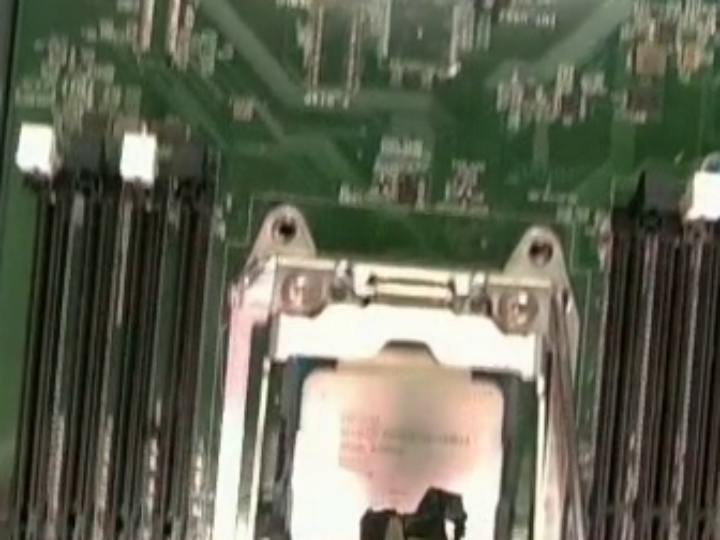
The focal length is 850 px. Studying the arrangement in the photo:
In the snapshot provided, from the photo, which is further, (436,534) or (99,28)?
(99,28)

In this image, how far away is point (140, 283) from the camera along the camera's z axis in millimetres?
184

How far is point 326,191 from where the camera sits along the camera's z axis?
0.186m

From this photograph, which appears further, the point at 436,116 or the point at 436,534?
the point at 436,116

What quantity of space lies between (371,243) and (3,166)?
8.2 cm

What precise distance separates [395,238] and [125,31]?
7.5 cm

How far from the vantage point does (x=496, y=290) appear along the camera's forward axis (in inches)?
7.24

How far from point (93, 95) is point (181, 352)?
0.195 ft

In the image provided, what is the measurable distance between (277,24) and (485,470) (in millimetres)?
106

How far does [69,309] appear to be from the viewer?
18.3 cm

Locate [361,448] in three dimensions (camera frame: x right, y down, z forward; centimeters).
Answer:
(0.0, 3.7, 18.2)

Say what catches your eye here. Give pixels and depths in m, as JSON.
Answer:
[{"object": "cpu", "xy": [388, 427], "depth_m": 0.182}, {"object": "socket", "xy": [243, 412], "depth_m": 0.187}]

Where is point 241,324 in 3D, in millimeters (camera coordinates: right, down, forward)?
(-26, 12, 185)

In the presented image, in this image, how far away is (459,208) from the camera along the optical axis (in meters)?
0.188

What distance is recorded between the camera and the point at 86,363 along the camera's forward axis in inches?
7.26

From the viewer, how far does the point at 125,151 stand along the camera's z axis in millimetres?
166

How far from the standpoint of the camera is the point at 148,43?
0.183 metres
